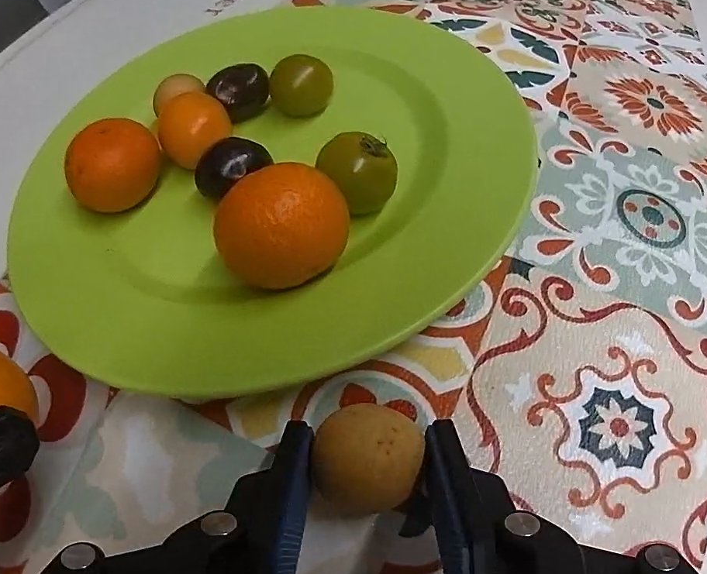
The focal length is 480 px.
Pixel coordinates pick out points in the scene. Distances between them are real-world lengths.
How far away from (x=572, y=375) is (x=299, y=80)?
0.152 metres

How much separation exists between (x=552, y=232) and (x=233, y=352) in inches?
4.62

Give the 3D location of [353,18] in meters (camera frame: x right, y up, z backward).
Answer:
(-0.001, 0.142, -0.225)

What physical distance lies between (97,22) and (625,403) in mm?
461

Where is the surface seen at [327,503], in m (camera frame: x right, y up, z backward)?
(-0.007, -0.058, -0.120)

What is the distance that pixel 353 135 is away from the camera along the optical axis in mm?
153

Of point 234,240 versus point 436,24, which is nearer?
point 234,240

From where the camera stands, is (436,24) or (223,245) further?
(436,24)

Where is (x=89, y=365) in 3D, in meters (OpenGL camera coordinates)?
(-0.079, -0.023, -0.126)

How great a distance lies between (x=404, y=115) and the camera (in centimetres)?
19.4

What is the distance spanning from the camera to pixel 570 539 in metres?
0.069

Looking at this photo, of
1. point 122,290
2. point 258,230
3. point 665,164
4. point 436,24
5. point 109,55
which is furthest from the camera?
point 109,55

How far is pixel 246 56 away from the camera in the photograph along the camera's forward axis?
0.225m

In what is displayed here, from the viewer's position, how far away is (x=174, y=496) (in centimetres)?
12.3

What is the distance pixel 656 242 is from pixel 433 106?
0.346ft

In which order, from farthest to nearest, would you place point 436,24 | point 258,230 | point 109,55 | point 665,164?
point 109,55 > point 436,24 > point 665,164 > point 258,230

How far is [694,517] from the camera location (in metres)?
0.104

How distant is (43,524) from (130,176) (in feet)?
0.418

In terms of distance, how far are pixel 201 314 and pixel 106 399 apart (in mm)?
46

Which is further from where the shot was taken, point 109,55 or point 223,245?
point 109,55

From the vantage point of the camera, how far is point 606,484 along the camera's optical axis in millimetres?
114

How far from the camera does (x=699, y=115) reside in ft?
0.661

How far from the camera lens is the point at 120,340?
0.436ft
